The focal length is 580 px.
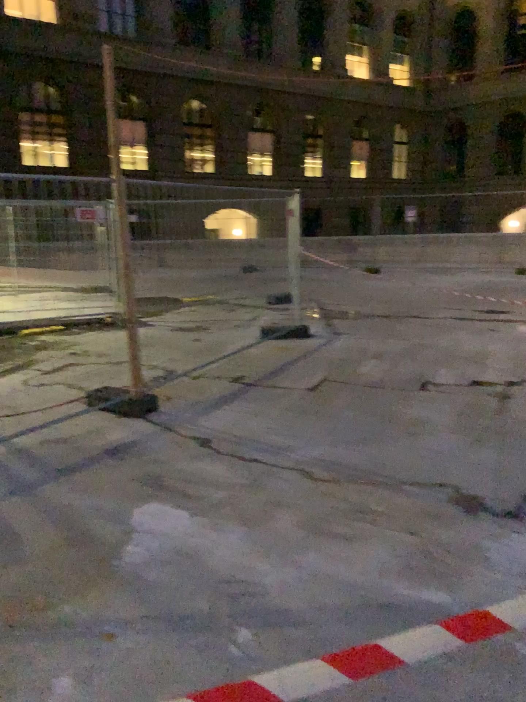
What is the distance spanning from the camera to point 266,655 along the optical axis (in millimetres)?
2184

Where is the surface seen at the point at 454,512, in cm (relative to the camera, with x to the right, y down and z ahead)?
(105, 93, 318)

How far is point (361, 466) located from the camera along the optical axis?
12.6 feet

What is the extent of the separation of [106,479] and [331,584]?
173 cm

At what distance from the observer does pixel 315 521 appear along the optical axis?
316cm

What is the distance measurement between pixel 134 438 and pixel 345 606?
2.36 m

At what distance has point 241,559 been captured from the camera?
9.23 feet

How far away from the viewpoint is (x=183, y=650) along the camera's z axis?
7.28 ft

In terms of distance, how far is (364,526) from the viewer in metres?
3.09

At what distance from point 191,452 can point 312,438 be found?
0.90m

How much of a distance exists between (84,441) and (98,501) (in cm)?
98

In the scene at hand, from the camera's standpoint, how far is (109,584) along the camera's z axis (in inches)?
104

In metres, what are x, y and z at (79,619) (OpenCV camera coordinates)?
(-0.76, 1.15, 2.41)

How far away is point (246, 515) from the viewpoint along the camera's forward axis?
3.24m

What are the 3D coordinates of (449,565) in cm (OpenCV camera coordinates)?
(87, 103, 270)

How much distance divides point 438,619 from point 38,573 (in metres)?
1.81

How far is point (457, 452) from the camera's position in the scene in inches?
157
